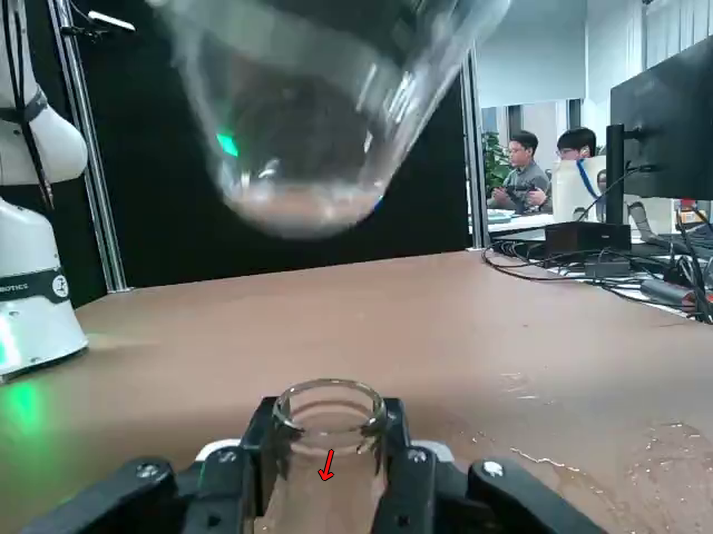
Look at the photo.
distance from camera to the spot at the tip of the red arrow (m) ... 0.12
